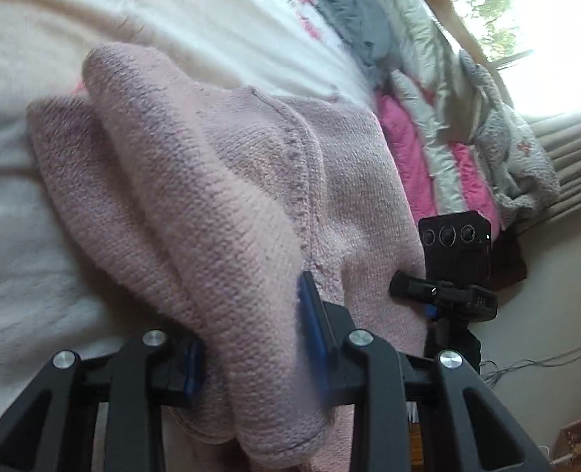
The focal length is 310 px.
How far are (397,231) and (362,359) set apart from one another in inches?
4.97

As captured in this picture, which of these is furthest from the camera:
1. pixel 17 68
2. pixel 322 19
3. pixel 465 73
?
pixel 465 73

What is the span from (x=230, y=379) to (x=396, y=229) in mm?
145

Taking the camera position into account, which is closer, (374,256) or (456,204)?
(374,256)

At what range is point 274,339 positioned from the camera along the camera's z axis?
0.081m

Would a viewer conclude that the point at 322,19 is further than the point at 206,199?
Yes

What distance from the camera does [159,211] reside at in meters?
0.081

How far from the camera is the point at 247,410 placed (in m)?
0.077

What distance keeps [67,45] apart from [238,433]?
157mm

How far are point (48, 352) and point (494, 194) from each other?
3.863ft

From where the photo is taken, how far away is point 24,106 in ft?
0.216

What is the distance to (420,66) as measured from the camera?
847 mm

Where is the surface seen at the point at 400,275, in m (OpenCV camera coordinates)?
(0.076, 0.028, 0.200)

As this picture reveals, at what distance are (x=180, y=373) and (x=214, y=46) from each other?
0.230 m

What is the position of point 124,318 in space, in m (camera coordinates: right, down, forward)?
(-0.059, 0.031, 0.096)

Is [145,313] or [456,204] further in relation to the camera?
[456,204]

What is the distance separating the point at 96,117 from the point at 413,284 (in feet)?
0.681

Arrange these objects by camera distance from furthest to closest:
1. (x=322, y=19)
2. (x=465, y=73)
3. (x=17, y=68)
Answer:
(x=465, y=73)
(x=322, y=19)
(x=17, y=68)

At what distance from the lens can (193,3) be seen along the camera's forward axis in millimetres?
180

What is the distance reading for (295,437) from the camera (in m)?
0.075

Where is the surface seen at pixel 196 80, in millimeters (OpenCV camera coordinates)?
(-60, -101, 174)

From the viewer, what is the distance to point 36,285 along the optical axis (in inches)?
2.64

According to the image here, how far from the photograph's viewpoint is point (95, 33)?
0.094 meters
